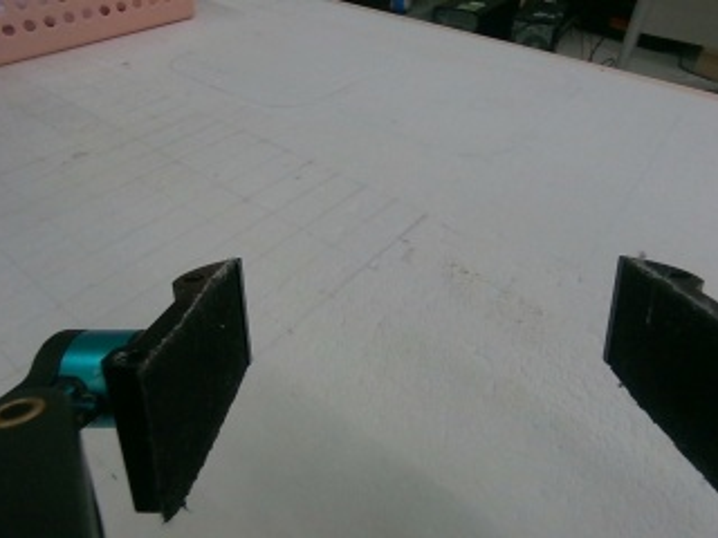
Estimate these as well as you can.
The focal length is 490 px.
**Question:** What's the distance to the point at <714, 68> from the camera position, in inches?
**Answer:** About 75.3 in.

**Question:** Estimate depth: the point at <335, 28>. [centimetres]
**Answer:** About 46.1 cm.

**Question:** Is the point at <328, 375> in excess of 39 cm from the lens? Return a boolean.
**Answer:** False

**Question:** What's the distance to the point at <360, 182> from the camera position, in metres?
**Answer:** About 0.261 m.

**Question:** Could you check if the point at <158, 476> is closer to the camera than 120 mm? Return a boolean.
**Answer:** True

